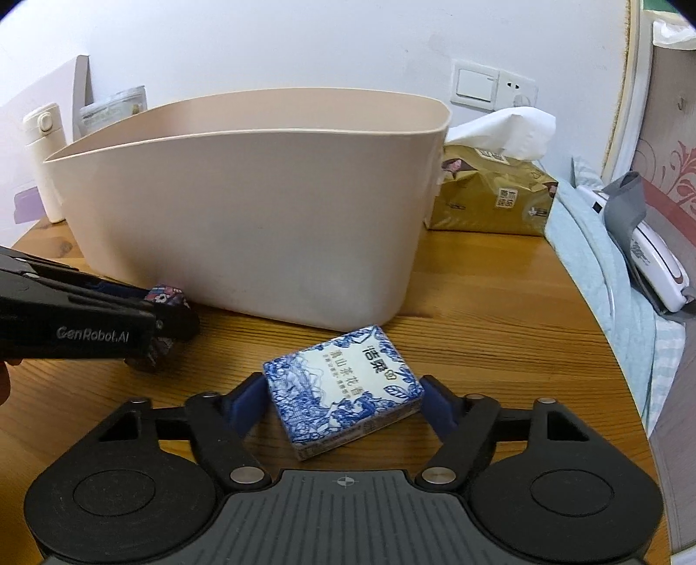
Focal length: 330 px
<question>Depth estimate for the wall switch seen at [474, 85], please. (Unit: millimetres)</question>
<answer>About 462 millimetres.</answer>
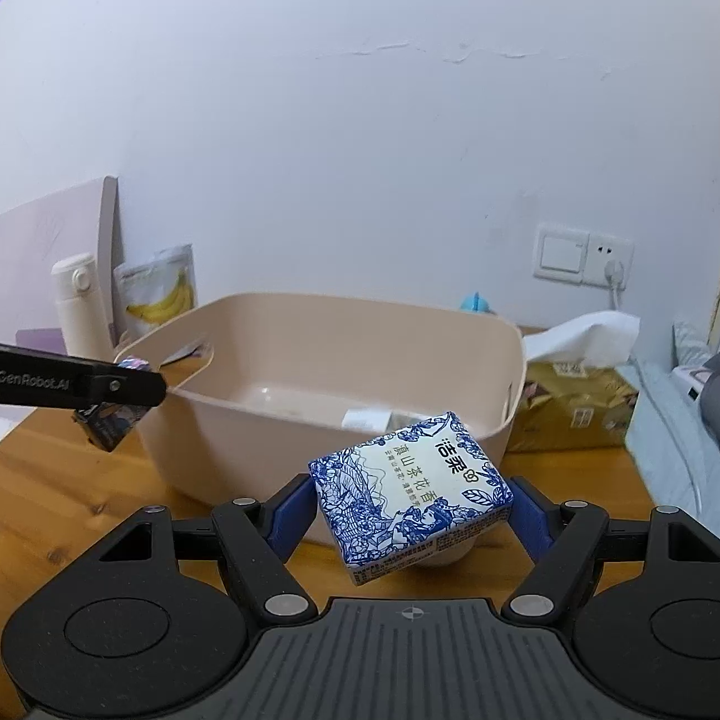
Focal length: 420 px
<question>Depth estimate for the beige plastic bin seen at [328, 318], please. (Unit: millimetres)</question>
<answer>About 403 millimetres.</answer>
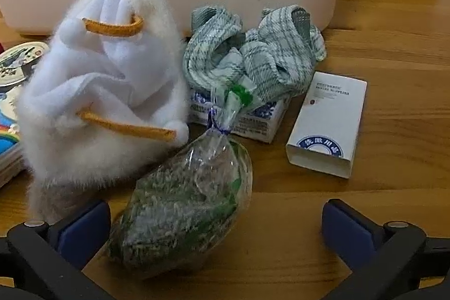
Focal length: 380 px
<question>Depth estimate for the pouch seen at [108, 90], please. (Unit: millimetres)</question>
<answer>About 153 millimetres.</answer>
